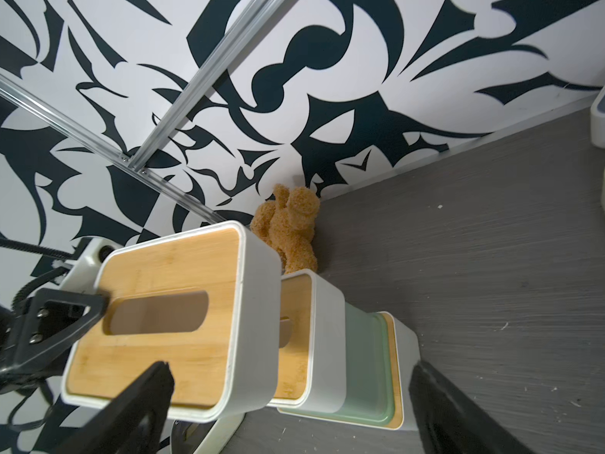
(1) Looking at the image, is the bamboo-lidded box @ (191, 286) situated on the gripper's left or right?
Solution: Left
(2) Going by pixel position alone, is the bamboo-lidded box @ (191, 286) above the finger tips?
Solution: Yes
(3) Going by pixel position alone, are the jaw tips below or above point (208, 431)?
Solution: Above
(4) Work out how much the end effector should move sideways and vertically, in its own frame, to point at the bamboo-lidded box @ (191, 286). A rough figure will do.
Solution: Left 0.08 m, down 0.04 m
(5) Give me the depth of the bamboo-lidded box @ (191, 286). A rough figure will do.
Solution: Roughly 0.20 m
